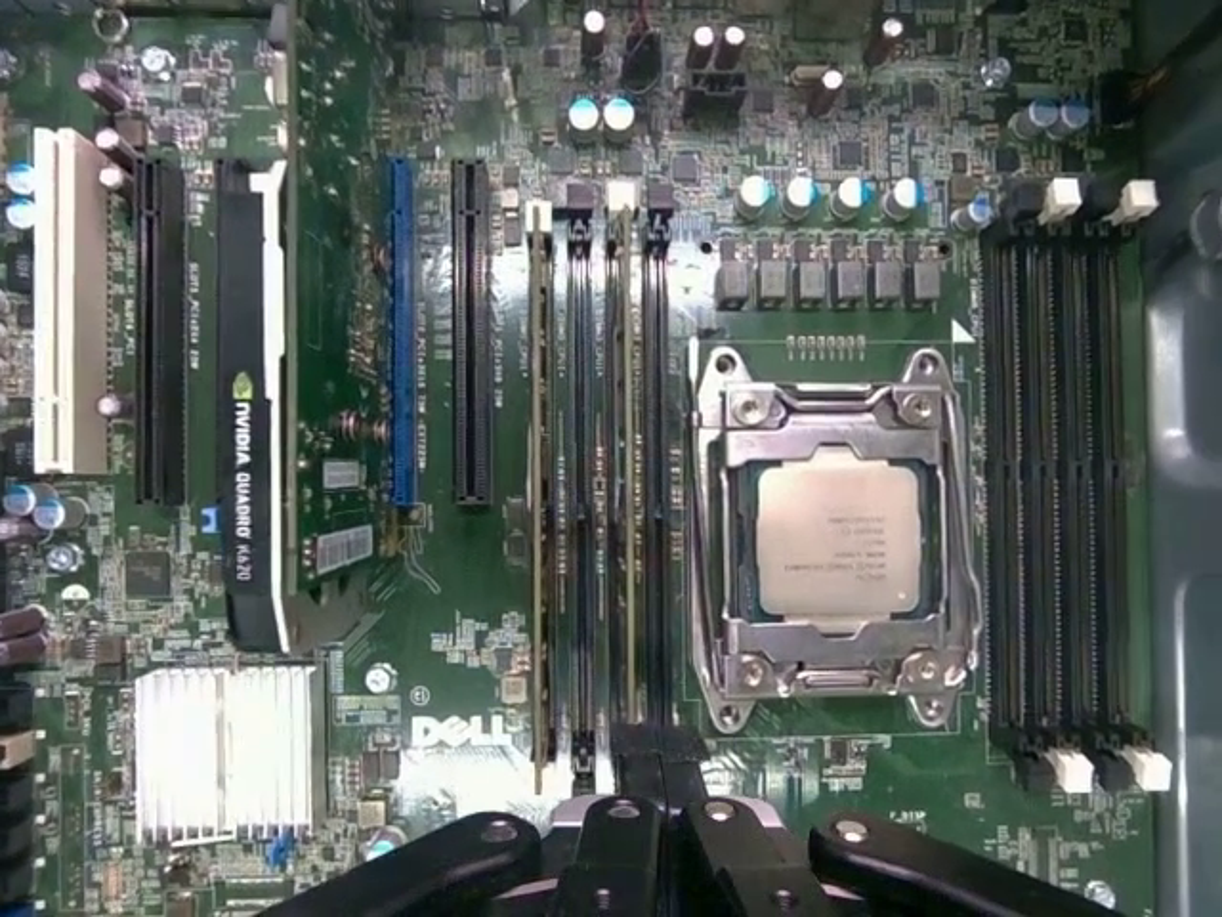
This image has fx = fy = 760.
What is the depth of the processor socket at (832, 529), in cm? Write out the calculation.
Actual size ≈ 8.3 cm
Edge pixels: (830, 384), (836, 695)
Apparent size = √((836 − 830)² + (695 − 384)²) = 311 px
Depth = focal length × actual size / apparent size = 760 × 8.3 / 311 = 20.3 cm
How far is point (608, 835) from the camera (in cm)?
10.8
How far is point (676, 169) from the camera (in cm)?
20.5
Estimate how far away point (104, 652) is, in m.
0.196
